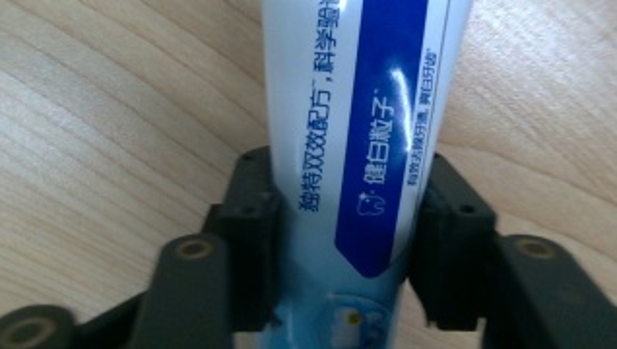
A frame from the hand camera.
Where along the depth axis is point (132, 57), counting from the camera? No need to be exact.
Approx. 0.10 m.
camera to point (301, 63) longer than camera to point (241, 26)?
No.
In terms of distance from the camera, does the toothpaste tube at (365, 68) exceed point (140, 109)?
No.
At what distance from the camera does point (290, 231) appear? No need to be exact.
Approx. 0.07 m.
